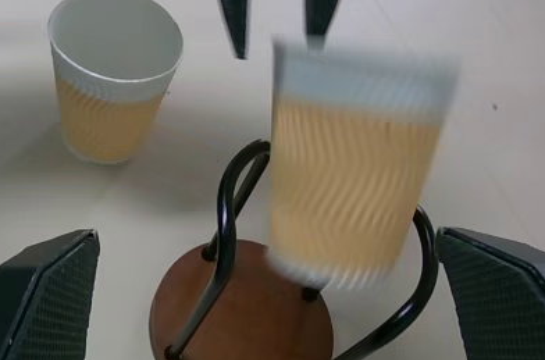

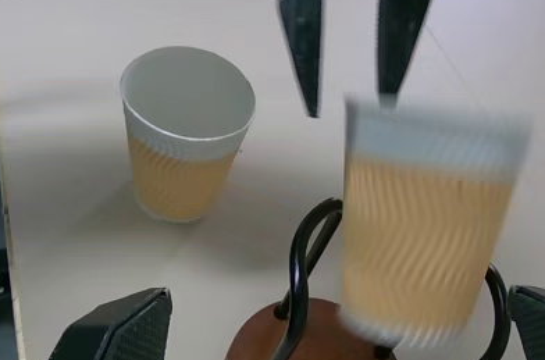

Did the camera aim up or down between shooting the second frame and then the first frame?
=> down
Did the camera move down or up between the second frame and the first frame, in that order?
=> down
